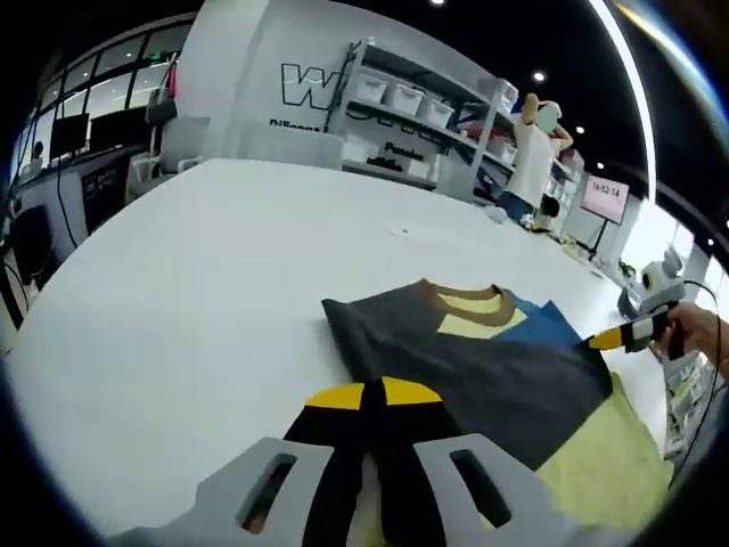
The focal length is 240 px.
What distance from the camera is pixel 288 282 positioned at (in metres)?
0.201

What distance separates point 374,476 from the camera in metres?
0.084

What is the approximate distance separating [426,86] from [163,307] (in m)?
2.967

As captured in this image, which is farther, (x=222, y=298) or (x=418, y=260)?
(x=418, y=260)

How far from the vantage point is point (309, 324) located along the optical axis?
165 mm

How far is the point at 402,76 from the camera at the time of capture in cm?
194.7

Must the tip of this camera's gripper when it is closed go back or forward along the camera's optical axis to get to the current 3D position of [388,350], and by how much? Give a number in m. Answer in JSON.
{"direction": "forward", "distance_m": 0.025}

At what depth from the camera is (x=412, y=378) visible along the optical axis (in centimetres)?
13.3

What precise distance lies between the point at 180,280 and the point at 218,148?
2289 mm

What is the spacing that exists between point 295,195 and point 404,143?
100.08 inches

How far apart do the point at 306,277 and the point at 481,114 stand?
3.221 m

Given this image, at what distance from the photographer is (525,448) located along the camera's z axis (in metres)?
0.098

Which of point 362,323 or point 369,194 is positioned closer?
point 362,323

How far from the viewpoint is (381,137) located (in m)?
2.383

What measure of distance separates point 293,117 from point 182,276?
96.31 inches

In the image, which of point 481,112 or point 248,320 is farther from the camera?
point 481,112

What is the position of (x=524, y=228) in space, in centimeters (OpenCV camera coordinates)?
(85.4, -24.8, 112.1)

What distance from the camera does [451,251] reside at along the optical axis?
15.16 inches

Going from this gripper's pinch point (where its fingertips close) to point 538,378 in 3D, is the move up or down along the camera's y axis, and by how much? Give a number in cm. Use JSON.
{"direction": "down", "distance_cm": 4.0}

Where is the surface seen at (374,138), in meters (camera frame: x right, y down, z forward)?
(0.047, -1.478, 2.359)

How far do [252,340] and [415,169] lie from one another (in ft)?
7.884

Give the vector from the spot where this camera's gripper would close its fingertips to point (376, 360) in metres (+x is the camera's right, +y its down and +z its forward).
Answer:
(0.007, 0.002, 0.016)

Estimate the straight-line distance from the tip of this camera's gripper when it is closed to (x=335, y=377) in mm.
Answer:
22

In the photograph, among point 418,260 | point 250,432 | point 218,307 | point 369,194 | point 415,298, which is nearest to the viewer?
point 250,432

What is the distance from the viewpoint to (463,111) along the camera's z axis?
2444 millimetres

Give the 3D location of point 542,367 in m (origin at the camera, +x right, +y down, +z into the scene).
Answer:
(0.160, 0.087, 0.169)

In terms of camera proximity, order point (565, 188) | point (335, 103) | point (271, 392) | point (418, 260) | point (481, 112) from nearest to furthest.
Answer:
point (271, 392) < point (418, 260) < point (335, 103) < point (481, 112) < point (565, 188)
